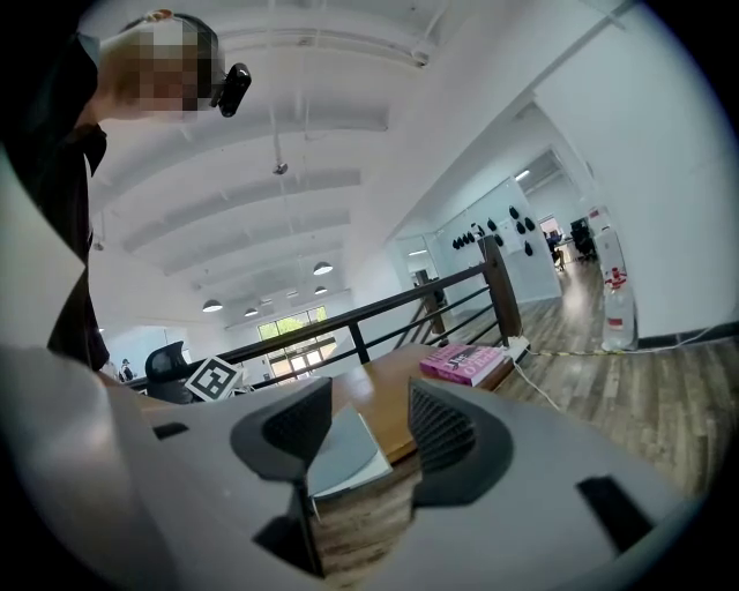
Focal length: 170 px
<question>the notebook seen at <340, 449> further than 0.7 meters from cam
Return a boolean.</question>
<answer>false</answer>
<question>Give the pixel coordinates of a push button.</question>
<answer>no push button visible</answer>
